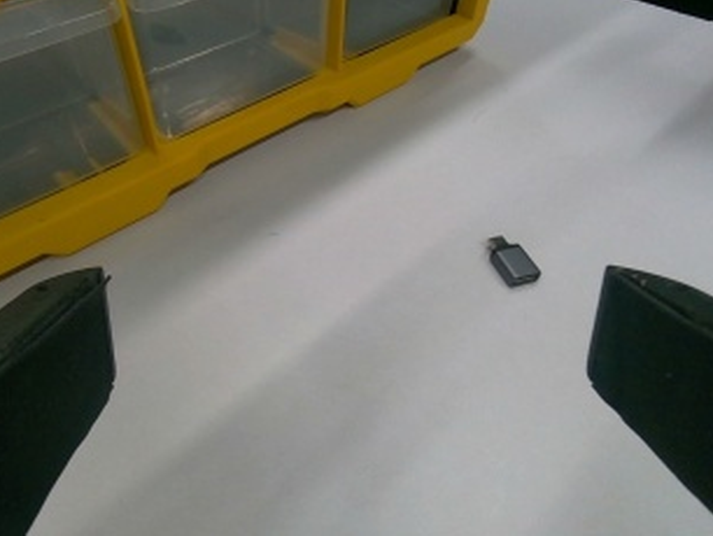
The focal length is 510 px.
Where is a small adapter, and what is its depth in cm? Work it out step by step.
Position in the image: (511, 262)
Endpoints: (493, 239), (528, 283)
Size in the image = √((528 − 493)² + (283 − 239)²) = 56 px
Real size ≈ 2.5 cm
Depth = focal length × real size ÷ size in the image = 510 × 2.5 ÷ 56 = 22.8 cm
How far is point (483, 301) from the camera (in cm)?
21.5
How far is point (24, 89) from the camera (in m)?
0.191
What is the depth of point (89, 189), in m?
0.226
